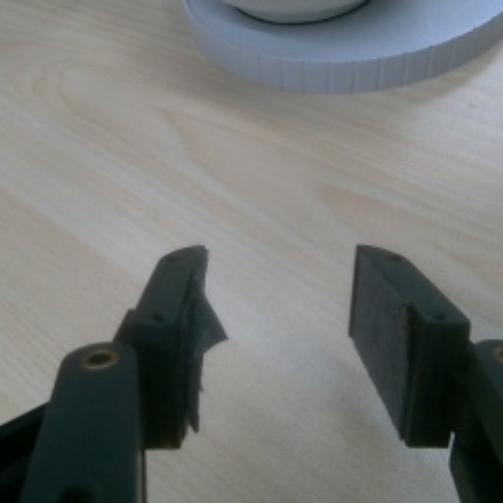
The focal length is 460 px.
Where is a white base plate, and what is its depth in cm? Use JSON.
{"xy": [401, 40], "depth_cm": 17.9}
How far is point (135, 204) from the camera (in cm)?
17.6
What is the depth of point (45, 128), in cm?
21.0
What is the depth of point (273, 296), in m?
0.14
